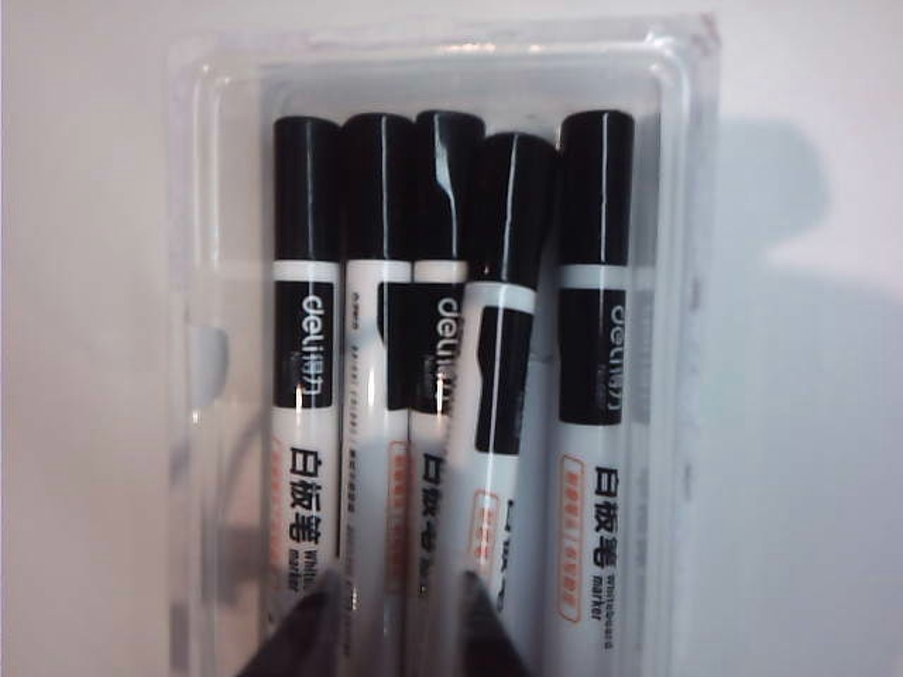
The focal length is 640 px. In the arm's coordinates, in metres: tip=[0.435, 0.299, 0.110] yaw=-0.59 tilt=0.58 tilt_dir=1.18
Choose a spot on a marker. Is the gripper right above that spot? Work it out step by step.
Marker: at (597, 137)
Where the gripper would land: (437, 525)
Error right in the picture ~ 0.030 m
Error up in the picture ~ 0.079 m
Picture right, in the arm's axes = (cos(yaw), sin(yaw)) = (cos(-0.59), sin(-0.59)) = (0.831, -0.556)
Picture up, in the arm's axes = (-sin(yaw), cos(yaw)) = (0.556, 0.831)
Move = error right * picture right + error up * picture up = 0.030 * (0.831, -0.556) + 0.079 * (0.556, 0.831) = (0.069, 0.049) m
New position = tip + move = (0.435, 0.299) + (0.069, 0.049) = (0.504, 0.348) m
Length of the move = sqrt(0.069**2 + 0.049**2) = 0.085 m
Lined up (within 0.02 m)? 0.085 >= 0.02, so no
